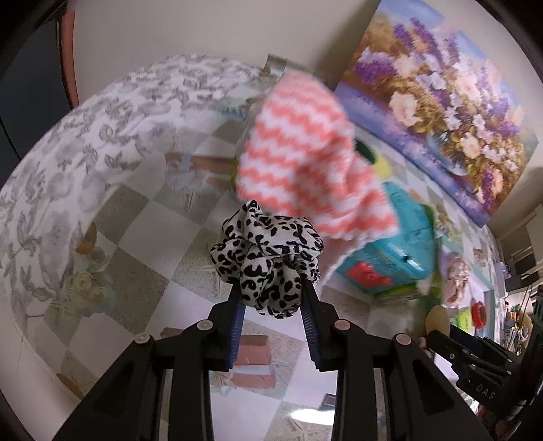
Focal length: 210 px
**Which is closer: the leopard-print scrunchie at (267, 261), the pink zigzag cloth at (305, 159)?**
leopard-print scrunchie

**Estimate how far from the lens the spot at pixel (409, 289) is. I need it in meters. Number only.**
0.163

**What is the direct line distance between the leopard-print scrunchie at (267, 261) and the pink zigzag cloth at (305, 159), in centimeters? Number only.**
8.8

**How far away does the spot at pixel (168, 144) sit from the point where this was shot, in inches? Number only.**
9.2

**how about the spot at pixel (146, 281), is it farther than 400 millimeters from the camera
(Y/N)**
N

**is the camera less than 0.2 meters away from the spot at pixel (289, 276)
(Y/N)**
Y

